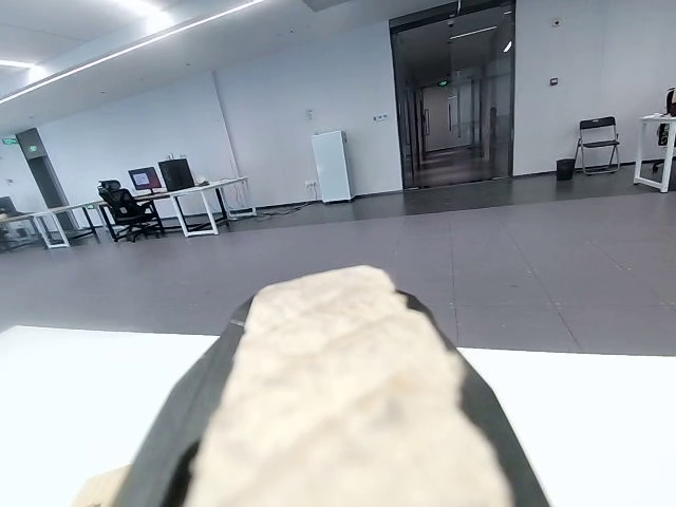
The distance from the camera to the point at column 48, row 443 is 13.7 inches.
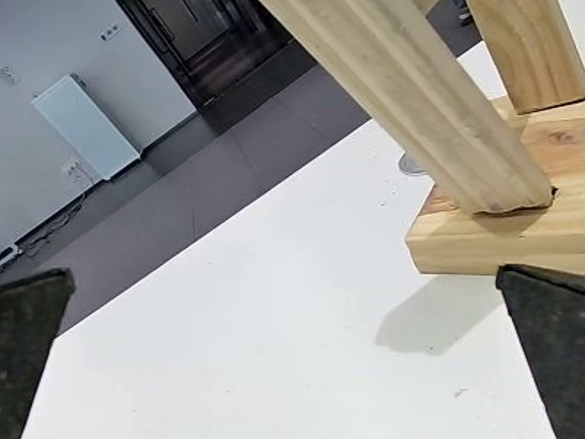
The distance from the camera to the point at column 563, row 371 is 2.8 inches.
